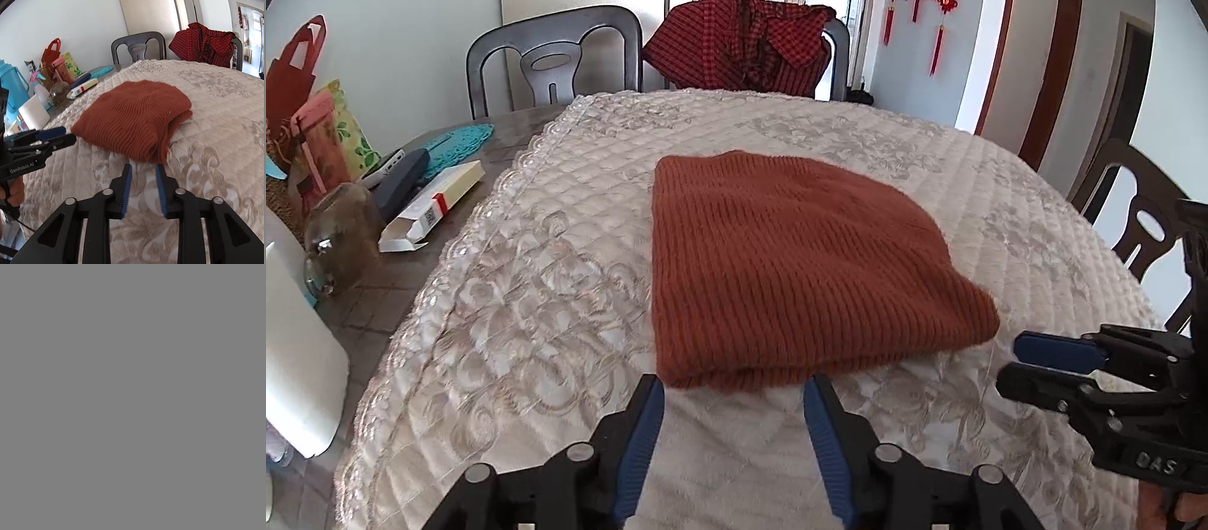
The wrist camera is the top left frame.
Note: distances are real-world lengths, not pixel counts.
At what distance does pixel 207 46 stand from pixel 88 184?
2.586 feet

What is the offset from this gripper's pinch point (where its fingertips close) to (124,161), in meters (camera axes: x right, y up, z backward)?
(-0.022, 0.003, -0.036)

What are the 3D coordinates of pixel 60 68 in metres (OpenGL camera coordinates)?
(-0.397, 0.346, -0.536)

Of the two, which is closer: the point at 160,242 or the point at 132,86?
the point at 160,242

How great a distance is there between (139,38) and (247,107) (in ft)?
2.332

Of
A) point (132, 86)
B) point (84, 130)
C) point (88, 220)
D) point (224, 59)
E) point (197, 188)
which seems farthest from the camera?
point (224, 59)

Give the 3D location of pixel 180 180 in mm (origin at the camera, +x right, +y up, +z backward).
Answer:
(53, -55, -125)

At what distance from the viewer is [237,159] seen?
0.116 m

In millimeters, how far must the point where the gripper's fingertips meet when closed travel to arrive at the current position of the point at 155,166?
27

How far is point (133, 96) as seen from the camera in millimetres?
202

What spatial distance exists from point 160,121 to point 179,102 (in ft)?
0.170

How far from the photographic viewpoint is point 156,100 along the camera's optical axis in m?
0.175

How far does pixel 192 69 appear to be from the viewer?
356 millimetres

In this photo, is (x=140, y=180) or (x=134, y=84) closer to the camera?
(x=140, y=180)

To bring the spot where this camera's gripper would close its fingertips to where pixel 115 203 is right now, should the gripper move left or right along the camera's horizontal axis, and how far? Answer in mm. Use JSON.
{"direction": "left", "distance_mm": 23}

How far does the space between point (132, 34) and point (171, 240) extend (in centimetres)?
124.7

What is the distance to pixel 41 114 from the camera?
1.082 feet

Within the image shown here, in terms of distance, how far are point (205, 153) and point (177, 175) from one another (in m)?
0.049

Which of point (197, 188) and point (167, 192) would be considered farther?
point (197, 188)

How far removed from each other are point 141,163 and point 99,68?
2.387 ft

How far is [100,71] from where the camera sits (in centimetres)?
60.7

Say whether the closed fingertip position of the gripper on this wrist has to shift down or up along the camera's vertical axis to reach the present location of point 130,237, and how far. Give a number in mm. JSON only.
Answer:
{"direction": "down", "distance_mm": 63}

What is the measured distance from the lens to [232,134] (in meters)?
0.146

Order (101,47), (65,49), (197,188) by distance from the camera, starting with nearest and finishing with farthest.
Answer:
(197,188) → (65,49) → (101,47)

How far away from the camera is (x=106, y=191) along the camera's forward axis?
0.075 meters

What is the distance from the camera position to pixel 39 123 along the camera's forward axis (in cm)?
31.9

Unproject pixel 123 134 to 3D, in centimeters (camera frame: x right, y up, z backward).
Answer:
(-1.0, -0.3, -14.6)
